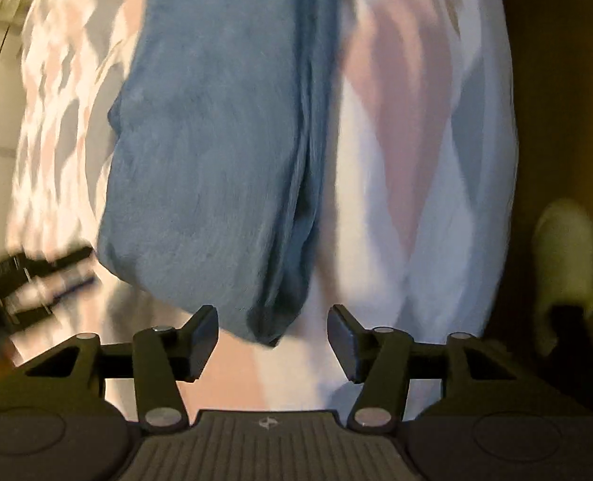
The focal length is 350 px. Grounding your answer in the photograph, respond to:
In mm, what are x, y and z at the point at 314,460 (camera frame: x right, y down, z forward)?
(3, 34, 48)

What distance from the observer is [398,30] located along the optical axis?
0.173 meters

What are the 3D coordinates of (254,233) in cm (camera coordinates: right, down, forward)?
(-2.3, -0.4, 19.3)

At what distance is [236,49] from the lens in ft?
0.671

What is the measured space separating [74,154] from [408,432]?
24.90 inches

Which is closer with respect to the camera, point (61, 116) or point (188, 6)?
point (188, 6)

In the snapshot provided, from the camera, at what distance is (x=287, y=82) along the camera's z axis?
0.182 m

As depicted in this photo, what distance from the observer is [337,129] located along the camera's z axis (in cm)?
18.4

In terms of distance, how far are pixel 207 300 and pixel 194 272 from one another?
22 millimetres

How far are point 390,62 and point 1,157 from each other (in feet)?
7.466

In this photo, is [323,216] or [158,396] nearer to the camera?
[158,396]

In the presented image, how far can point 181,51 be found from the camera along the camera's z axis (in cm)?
23.6

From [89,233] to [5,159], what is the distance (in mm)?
1909

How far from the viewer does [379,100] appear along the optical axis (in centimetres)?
18.1

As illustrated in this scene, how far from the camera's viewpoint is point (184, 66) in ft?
0.767

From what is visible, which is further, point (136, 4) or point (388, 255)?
point (136, 4)

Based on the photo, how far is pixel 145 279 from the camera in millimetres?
265

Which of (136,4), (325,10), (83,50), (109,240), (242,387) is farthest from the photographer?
(83,50)

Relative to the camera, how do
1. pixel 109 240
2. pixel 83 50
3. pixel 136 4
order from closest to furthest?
1. pixel 109 240
2. pixel 136 4
3. pixel 83 50

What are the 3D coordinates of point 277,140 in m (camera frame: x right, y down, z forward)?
(-0.010, -0.054, 0.186)

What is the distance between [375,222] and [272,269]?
0.060m

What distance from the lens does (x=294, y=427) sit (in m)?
0.056

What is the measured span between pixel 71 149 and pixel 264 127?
1.675 ft
